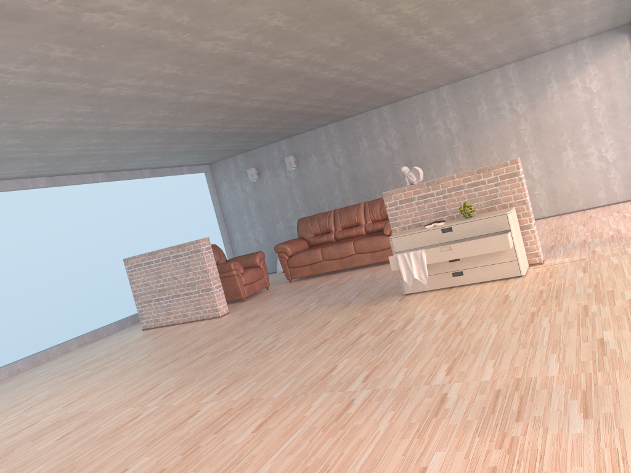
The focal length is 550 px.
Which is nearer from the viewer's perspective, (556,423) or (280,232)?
(556,423)

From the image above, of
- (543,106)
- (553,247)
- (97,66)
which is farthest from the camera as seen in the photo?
(543,106)

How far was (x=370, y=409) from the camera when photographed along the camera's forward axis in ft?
9.37

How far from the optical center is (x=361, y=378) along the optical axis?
3369mm

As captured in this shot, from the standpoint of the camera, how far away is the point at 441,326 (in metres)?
4.06

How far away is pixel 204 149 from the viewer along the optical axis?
9061 millimetres

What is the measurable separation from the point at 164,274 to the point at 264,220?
146 inches

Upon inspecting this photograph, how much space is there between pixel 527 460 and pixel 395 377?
1.27 m

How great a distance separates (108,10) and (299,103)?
4.28m

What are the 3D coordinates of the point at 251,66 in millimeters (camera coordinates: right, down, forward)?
(-581, -1546, 4975)

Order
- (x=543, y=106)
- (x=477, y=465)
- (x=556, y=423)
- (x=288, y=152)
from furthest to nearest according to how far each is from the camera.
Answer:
(x=288, y=152)
(x=543, y=106)
(x=556, y=423)
(x=477, y=465)

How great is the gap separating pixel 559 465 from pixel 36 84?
4.04 m

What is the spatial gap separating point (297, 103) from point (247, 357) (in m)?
3.80

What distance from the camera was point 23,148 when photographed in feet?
19.0

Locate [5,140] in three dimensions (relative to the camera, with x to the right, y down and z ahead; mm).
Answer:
(-3002, -935, 5297)

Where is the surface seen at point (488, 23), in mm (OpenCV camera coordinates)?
(1774, -2191, 5608)

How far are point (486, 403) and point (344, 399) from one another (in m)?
0.83

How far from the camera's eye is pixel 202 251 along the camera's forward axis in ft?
23.2

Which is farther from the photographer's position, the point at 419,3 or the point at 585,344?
the point at 419,3

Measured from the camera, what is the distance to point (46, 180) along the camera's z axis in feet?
25.7

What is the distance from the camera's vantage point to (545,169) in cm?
851

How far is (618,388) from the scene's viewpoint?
237 centimetres

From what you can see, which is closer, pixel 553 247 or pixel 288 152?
pixel 553 247
